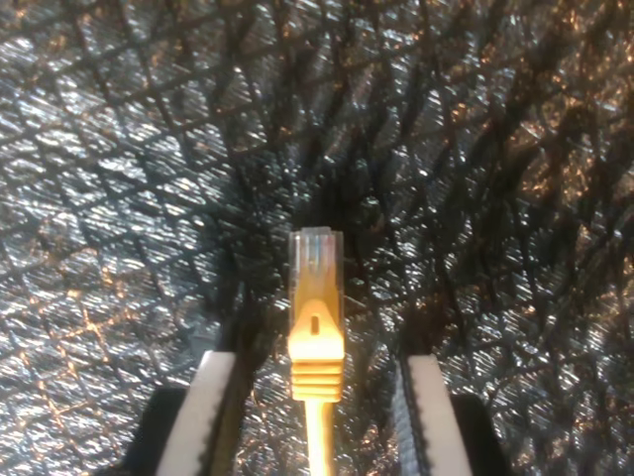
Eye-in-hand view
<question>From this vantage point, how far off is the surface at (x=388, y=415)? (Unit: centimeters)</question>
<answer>15.0 centimetres</answer>
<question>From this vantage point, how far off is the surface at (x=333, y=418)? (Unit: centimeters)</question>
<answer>14.9 centimetres</answer>
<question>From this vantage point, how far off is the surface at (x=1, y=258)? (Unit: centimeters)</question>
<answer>13.1 centimetres</answer>
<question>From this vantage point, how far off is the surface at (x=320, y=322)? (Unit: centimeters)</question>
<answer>12.6 centimetres</answer>
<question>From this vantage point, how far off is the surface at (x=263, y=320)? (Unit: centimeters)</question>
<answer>14.0 centimetres</answer>
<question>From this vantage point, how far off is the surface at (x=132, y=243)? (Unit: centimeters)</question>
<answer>13.1 centimetres</answer>
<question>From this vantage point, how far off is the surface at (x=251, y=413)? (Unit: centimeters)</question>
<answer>14.8 centimetres</answer>
